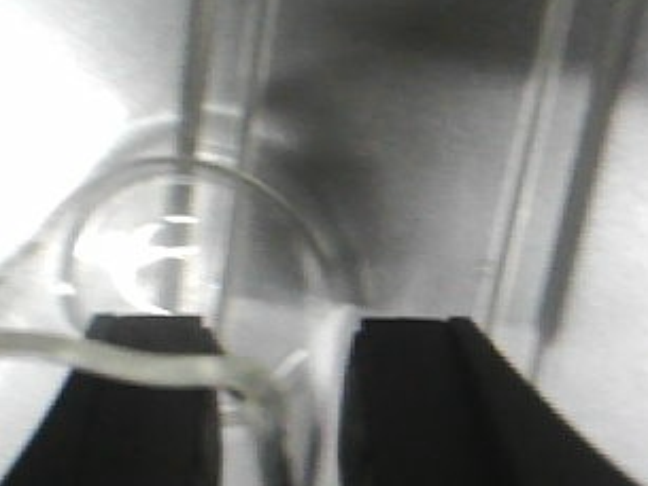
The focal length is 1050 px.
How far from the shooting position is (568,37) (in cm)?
13.4

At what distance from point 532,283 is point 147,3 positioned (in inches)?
2.52

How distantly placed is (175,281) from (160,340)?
4.1 centimetres

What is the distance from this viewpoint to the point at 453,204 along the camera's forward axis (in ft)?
0.468

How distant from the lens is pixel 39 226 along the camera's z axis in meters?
0.147

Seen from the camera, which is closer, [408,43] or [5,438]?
[408,43]

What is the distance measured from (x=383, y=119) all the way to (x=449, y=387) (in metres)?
0.049

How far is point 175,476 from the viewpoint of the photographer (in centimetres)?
8.5

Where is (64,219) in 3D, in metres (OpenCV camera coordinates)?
(-0.036, -0.003, 0.147)

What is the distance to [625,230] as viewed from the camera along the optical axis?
0.142 meters

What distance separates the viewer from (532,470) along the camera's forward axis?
85 mm

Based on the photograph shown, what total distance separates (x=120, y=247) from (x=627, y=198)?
0.226ft

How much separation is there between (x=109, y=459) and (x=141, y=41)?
6.8 cm

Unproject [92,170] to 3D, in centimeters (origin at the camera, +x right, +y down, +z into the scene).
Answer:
(-3.2, -1.0, 14.4)

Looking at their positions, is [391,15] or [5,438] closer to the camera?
[391,15]

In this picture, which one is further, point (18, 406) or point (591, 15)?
point (18, 406)

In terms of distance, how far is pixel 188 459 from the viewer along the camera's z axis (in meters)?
0.087

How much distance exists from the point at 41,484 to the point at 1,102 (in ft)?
0.241

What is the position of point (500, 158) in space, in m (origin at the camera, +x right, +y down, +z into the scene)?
(0.023, -0.011, 0.140)

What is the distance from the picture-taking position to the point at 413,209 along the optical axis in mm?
143

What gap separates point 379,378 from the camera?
102 millimetres
